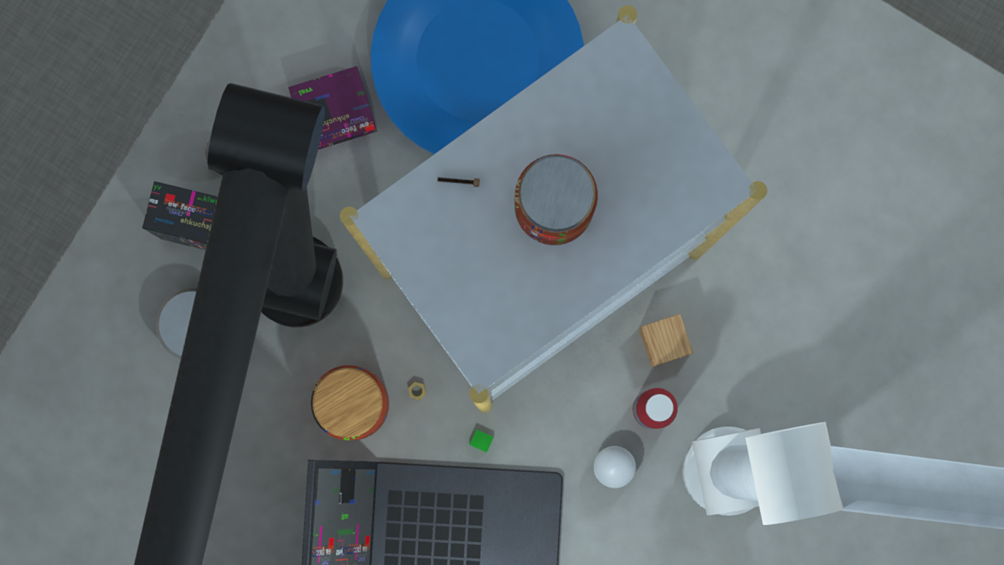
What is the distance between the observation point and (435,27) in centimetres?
285.6

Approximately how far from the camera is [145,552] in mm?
2306

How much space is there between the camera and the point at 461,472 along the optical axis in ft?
9.23

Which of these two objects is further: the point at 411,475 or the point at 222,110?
the point at 411,475

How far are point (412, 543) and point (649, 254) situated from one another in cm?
78.8

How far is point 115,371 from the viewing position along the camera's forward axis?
2.83 metres

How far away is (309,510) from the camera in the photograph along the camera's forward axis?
2620 mm

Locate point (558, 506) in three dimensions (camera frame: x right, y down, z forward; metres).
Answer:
(0.066, 0.261, 2.811)

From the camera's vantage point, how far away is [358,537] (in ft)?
9.06

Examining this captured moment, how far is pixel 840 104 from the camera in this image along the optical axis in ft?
9.36

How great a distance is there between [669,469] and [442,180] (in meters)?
0.80

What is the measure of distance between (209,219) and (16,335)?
1.025 ft

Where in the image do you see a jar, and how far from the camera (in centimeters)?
(349, 403), 272.5 centimeters

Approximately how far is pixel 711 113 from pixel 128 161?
2.270 feet

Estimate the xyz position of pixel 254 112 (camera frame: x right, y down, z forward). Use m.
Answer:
(-0.226, -0.156, 2.204)

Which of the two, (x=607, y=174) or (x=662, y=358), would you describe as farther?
(x=662, y=358)

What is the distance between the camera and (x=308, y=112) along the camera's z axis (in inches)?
87.08
